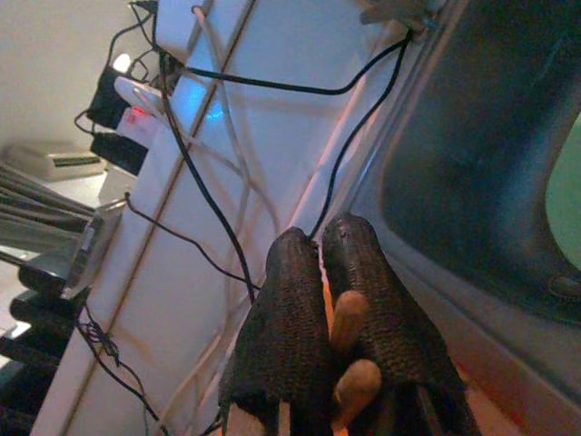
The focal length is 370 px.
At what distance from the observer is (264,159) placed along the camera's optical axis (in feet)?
1.556

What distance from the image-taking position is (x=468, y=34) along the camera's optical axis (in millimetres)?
372

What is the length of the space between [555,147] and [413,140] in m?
0.141

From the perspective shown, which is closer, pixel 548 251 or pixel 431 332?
pixel 431 332

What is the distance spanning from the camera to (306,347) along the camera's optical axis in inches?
2.36

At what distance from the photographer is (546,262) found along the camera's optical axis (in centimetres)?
32.4

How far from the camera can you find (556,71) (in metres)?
0.378

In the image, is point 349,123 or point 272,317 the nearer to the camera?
point 272,317

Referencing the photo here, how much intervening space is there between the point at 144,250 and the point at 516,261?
1.363 ft

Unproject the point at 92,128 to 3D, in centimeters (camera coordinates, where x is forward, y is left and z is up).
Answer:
(50.5, 27.5, 12.8)

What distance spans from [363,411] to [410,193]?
1.093 ft

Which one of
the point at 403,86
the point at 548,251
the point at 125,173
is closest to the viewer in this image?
the point at 548,251

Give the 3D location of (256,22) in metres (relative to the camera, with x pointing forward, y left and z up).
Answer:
(0.433, 0.042, 0.236)

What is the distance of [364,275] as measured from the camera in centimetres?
7.1

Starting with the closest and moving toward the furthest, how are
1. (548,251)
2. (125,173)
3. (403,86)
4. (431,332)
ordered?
1. (431,332)
2. (548,251)
3. (403,86)
4. (125,173)

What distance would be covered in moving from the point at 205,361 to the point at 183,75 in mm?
372

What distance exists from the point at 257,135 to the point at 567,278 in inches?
13.93

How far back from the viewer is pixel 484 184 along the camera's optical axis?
1.276ft

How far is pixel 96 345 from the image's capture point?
478 millimetres

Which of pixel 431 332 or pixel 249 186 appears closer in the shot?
pixel 431 332

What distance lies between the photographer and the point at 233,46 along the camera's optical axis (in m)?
0.437

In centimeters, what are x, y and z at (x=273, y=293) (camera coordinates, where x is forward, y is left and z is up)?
(7.0, 0.4, -1.4)

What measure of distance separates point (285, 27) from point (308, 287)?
1.450 feet
